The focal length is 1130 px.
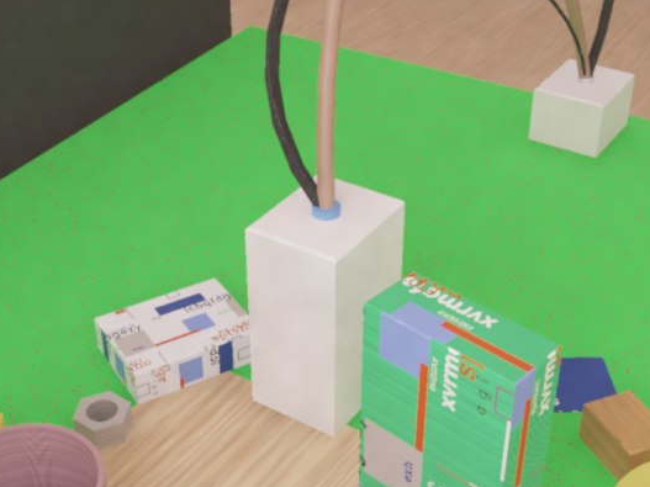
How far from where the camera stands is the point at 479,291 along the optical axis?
84.2cm

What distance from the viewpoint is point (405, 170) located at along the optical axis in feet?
3.249

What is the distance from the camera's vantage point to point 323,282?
64.7cm

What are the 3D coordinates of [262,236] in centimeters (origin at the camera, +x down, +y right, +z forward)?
(-0.4, -3.7, 65.7)

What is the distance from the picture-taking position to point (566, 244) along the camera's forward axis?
894 millimetres

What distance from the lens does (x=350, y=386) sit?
70.5 cm

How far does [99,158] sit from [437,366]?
1.839 ft

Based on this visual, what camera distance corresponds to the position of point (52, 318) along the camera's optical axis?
81.2cm

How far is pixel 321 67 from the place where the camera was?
65.0 centimetres

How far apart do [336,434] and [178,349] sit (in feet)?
0.391

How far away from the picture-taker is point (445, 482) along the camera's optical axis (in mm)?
560

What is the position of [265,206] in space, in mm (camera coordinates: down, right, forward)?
(-31, -49, 941)

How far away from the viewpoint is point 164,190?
3.157 feet

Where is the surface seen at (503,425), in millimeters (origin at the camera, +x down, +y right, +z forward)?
(82, 81, 512)
